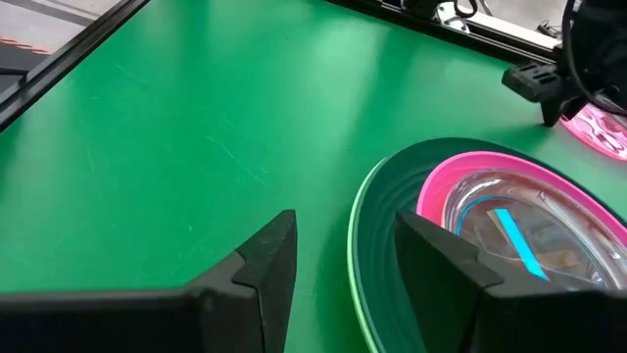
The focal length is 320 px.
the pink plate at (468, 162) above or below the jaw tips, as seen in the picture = above
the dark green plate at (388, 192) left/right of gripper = right
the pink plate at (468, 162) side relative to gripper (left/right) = right
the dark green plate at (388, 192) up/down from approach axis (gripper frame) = 1.4 inches down
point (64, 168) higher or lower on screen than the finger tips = higher
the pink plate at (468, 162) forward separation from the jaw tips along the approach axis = 5.5 inches
